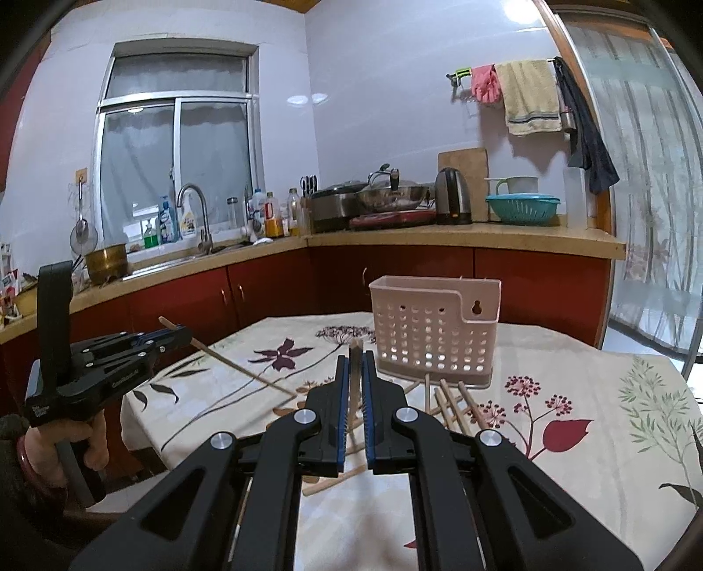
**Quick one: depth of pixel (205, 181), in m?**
1.403 m

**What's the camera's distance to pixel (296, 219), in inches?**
51.4 in

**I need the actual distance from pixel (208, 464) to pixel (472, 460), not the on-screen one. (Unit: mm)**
69 mm

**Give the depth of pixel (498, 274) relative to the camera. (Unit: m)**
0.609 m

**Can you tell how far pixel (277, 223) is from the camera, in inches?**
55.1 in

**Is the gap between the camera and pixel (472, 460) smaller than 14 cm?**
yes

